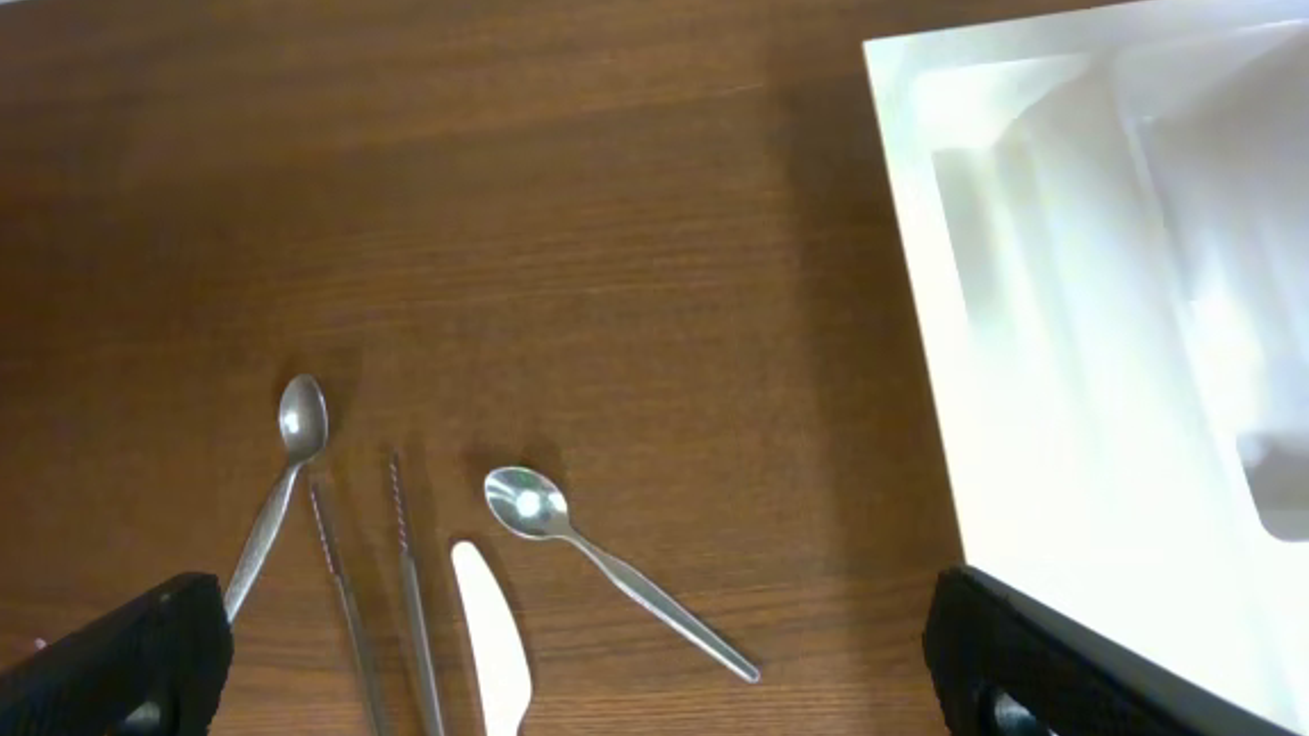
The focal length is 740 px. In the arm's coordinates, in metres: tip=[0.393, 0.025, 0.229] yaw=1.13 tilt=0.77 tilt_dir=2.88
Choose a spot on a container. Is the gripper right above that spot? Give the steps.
Container: at (1036, 279)
Spot straight below the gripper: (674, 586)
Offset right in the image ≈ 0.164 m
Offset up in the image ≈ 0.132 m
Image right, in the arm's axes = (cos(yaw), sin(yaw)) = (cos(1.13), sin(1.13)) = (0.427, 0.904)
Image up, in the arm's axes = (-sin(yaw), cos(yaw)) = (-0.904, 0.427)
Move = offset right * image right + offset up * image up = 0.164 * (0.427, 0.904) + 0.132 * (-0.904, 0.427) = (-0.049, 0.205) m
Target = tip + move = (0.393, 0.025) + (-0.049, 0.205) = (0.344, 0.230) m
Distance to move = sqrt((-0.049)^2 + 0.205^2) = 0.211 m
Lined up (within 0.02 m)? 0.211 >= 0.02, so no
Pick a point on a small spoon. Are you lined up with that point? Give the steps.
Small spoon: at (634, 584)
Spot straight below the gripper: (674, 586)
Offset right in the image ≈ -0.017 m
Offset up in the image ≈ 0.002 m
Image right, in the arm's axes = (cos(yaw), sin(yaw)) = (cos(1.13), sin(1.13)) = (0.427, 0.904)
Image up, in the arm's axes = (-sin(yaw), cos(yaw)) = (-0.904, 0.427)
Move = offset right * image right + offset up * image up = -0.017 * (0.427, 0.904) + 0.002 * (-0.904, 0.427) = (-0.009, -0.015) m
Target = tip + move = (0.393, 0.025) + (-0.009, -0.015) = (0.384, 0.010) m
Distance to move = sqrt((-0.009)^2 + (-0.015)^2) = 0.017 m
Lined up (within 0.02 m)? 0.017 < 0.02, so yes
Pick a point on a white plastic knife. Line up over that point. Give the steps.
White plastic knife: at (495, 666)
Spot straight below the gripper: (674, 586)
Offset right in the image ≈ -0.078 m
Offset up in the image ≈ -0.034 m
Image right, in the arm's axes = (cos(yaw), sin(yaw)) = (cos(1.13), sin(1.13)) = (0.427, 0.904)
Image up, in the arm's axes = (-sin(yaw), cos(yaw)) = (-0.904, 0.427)
Move = offset right * image right + offset up * image up = -0.078 * (0.427, 0.904) + (-0.034) * (-0.904, 0.427) = (-0.003, -0.085) m
Target = tip + move = (0.393, 0.025) + (-0.003, -0.085) = (0.390, -0.060) m
Distance to move = sqrt((-0.003)^2 + (-0.085)^2) = 0.085 m
Lined up to begin with (within 0.02 m)? 0.085 >= 0.02, so no
